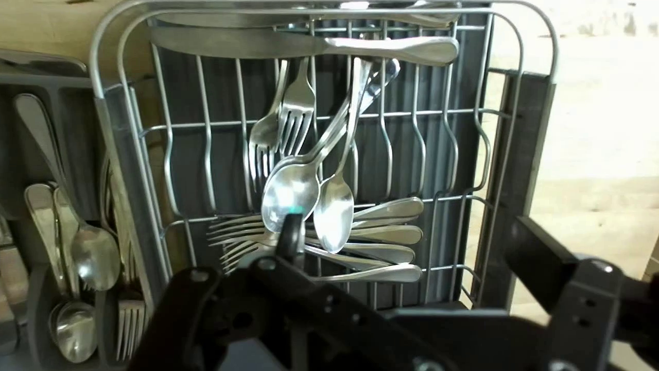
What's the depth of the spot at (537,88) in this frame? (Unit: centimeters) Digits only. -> 29.5
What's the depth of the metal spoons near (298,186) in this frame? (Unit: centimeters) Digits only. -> 30.0
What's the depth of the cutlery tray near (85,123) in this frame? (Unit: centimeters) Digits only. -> 33.7
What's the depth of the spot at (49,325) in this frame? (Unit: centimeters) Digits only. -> 39.2
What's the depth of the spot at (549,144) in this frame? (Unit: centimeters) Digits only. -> 43.7
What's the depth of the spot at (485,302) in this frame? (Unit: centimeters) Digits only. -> 40.3
